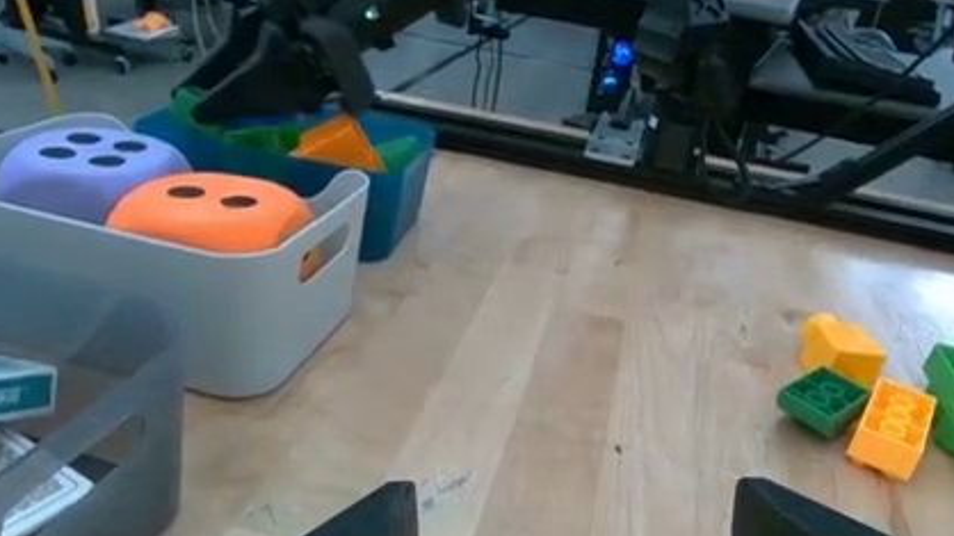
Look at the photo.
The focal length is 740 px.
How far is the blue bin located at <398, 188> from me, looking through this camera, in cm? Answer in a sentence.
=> The blue bin located at <398, 188> is at a depth of 49.2 cm.
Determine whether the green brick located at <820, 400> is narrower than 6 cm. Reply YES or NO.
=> YES.
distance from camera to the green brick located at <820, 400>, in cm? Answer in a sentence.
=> The estimated depth of the green brick located at <820, 400> from the camera is 41.0 cm.
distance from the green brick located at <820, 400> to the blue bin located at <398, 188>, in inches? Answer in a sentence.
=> As the crow flies, the green brick located at <820, 400> to the blue bin located at <398, 188> is 11.6 in.
